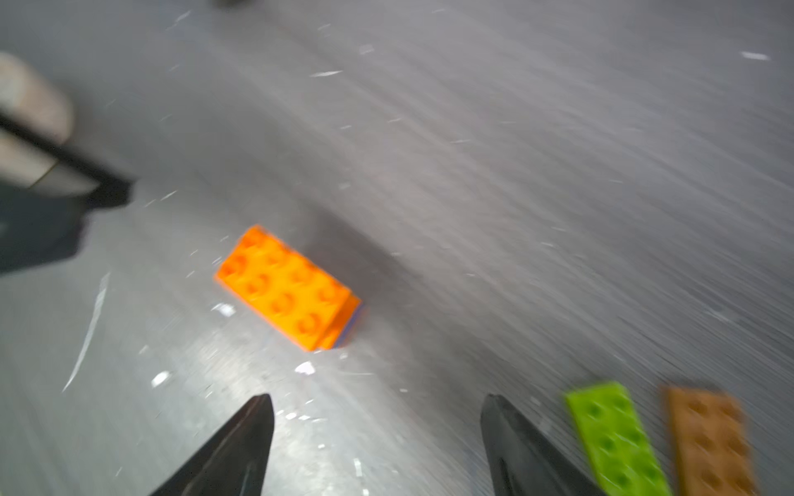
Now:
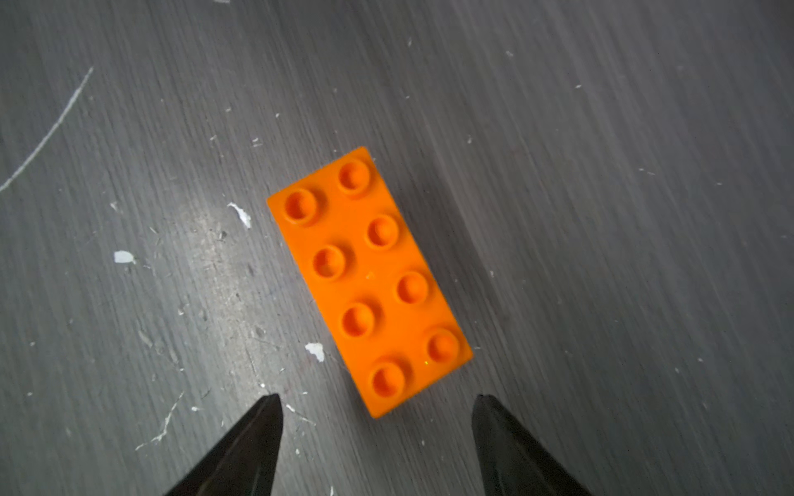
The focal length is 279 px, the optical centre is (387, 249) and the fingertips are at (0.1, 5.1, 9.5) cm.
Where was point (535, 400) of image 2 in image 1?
[463, 317]
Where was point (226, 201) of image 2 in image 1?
[211, 307]
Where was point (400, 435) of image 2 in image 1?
[384, 393]
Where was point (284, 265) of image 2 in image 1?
[263, 326]
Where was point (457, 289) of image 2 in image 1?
[378, 277]
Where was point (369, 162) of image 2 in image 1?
[259, 229]
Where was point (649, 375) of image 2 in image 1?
[531, 257]
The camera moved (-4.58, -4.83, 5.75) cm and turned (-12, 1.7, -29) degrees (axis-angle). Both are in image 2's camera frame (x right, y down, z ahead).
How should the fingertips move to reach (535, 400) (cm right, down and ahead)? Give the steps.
Same point in image 1: (463, 317)
Lens distortion: small
With the camera's turn undone = (463, 317) rotated by (12, -1.7, 29) degrees = (425, 284)
Shift in y = 284 - 400 = -116 px
Pixels from centre = 284 - 249 = 35 px
Depth = (focal length · move down - pixels from centre · move ahead) / shift = (279 · (-4.83) - 35 · 5.75) / (-116) = (-1347.57 - 201.25) / (-116) = -1548.82 / (-116) = 13.4 cm
Right of the camera ≈ 7.1 cm
Down from the camera ≈ 6.8 cm
From the fingertips = (right, down, depth) - fingertips = (7.1, 6.8, 13.4) - (0.1, 5.1, 9.5) = (7.0, 1.7, 3.9) cm
Would closing now pinch that exact spot? no
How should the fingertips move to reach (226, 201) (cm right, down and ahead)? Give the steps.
Same point in image 1: (211, 307)
Lens distortion: small, but non-square pixels can throw off triangulation
Depth by eye ≈ 14.5 cm
Right of the camera ≈ -8.4 cm
Down from the camera ≈ -2.3 cm
From the fingertips = (right, down, depth) - fingertips = (-8.4, -2.3, 14.5) - (0.1, 5.1, 9.5) = (-8.5, -7.4, 5.0) cm
Would closing now pinch that exact spot? no
